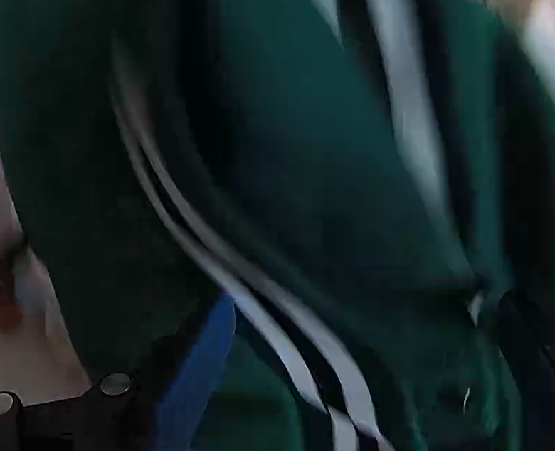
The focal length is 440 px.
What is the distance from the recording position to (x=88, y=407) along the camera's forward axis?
7.1 centimetres

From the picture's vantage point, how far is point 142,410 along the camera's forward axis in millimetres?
72

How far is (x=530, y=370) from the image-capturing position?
7.5cm

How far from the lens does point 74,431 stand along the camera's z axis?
0.213ft

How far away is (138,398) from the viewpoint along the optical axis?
0.074 metres

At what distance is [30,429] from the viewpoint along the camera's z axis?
0.218 feet

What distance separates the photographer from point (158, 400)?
0.241 feet
